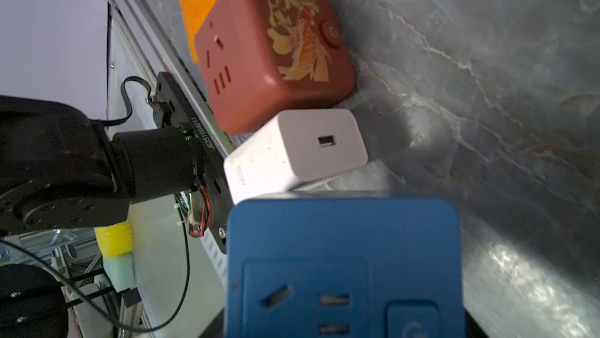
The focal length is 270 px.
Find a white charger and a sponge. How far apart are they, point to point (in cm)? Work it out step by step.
White charger: at (306, 146), depth ≈ 12.2 cm
Sponge: at (114, 236), depth ≈ 50.8 cm
Offset across the image ≈ 42.8 cm
Depth offset = 50.8 - 12.2 = 38.6 cm
Distance = √(offset across the image² + depth offset²) = √(42.8² + 38.6²) = 57.6 cm
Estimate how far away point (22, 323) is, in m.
0.694
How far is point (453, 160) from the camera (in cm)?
12.2
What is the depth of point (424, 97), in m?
0.125
